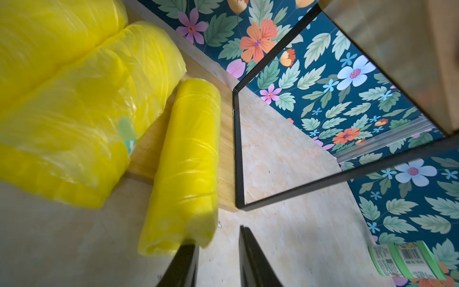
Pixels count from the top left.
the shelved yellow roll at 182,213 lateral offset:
Left by 22 mm
